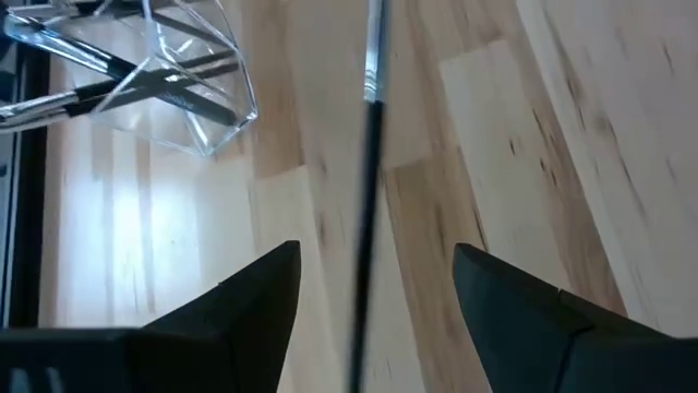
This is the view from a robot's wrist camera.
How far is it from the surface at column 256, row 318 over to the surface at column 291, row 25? approx. 22.0 cm
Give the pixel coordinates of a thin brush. column 366, row 174
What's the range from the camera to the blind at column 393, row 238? blind not visible
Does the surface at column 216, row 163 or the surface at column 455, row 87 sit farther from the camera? the surface at column 216, row 163
